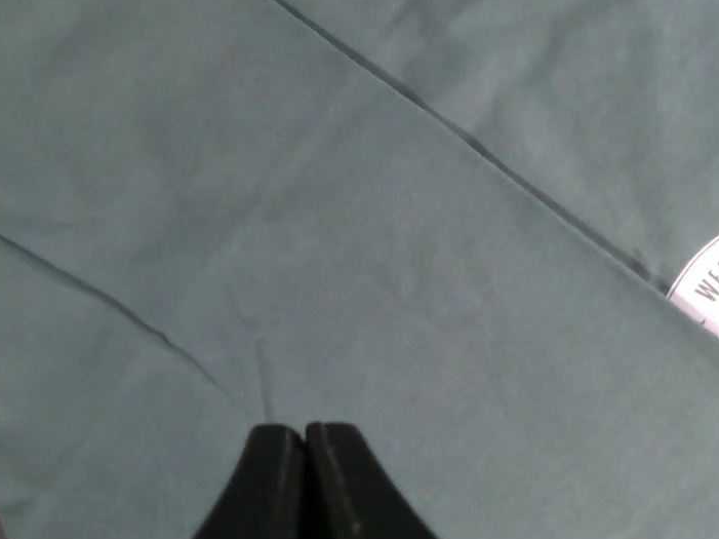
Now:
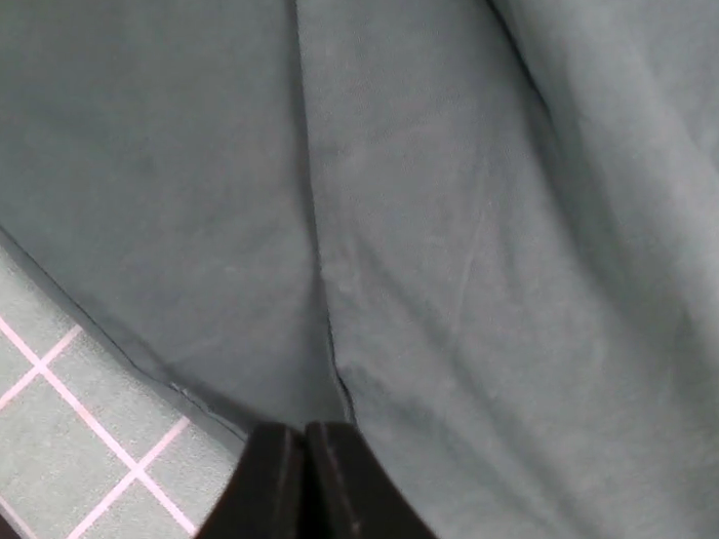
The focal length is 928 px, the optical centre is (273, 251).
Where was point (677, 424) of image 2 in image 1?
[635, 319]
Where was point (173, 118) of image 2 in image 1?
[85, 25]
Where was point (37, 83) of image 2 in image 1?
out of view
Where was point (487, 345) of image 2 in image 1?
[433, 249]
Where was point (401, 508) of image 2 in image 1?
on the gripper
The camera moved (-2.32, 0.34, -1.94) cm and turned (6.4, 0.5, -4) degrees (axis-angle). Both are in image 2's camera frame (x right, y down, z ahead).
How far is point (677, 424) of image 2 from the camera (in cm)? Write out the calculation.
In image 1: (635, 319)
Lens distortion: small
Corrected for the turn = (635, 319) rotated by (-6.4, -0.5, 4) degrees = (622, 449)
Disparity in x = 622 − 677 = -55 px
Pixels from centre = 622 − 273 = 349 px
Depth = (focal length × move right − pixels from centre × move ahead) ÷ disparity = (928 × (-2.32) − 349 × (-1.94)) ÷ (-55) = (-2152.96 − (-677.06)) ÷ (-55) = -1475.9 ÷ (-55) = 26.8 cm
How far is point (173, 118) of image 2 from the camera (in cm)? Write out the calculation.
In image 1: (85, 25)
Lens distortion: small
Corrected for the turn = (85, 25) rotated by (-6.4, -0.5, 4) degrees = (93, 119)
Disparity in x = 93 − 173 = -80 px
Pixels from centre = 93 − 273 = -180 px
Depth = (focal length × move right − pixels from centre × move ahead) ÷ disparity = (928 × (-2.32) − (-180) × (-1.94)) ÷ (-80) = (-2152.96 − 349.2) ÷ (-80) = -2502.16 ÷ (-80) = 31.3 cm
